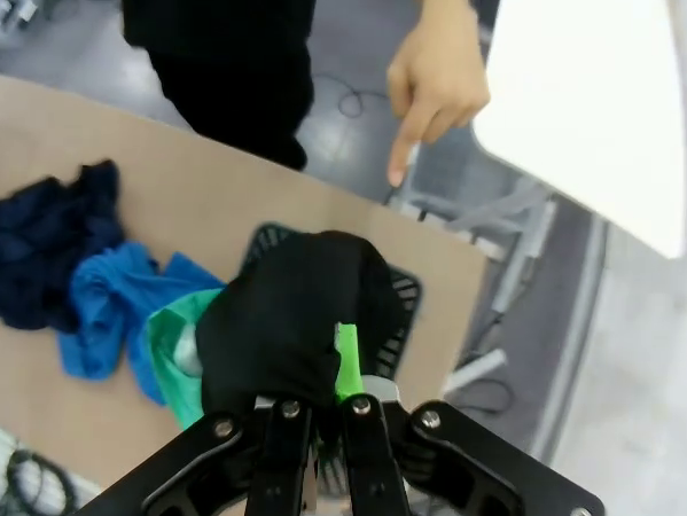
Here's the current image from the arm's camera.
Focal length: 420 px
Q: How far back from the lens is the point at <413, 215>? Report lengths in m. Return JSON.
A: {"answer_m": 1.53}
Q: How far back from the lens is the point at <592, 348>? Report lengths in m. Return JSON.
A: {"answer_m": 1.54}
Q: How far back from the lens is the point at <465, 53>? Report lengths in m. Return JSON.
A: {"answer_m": 0.37}
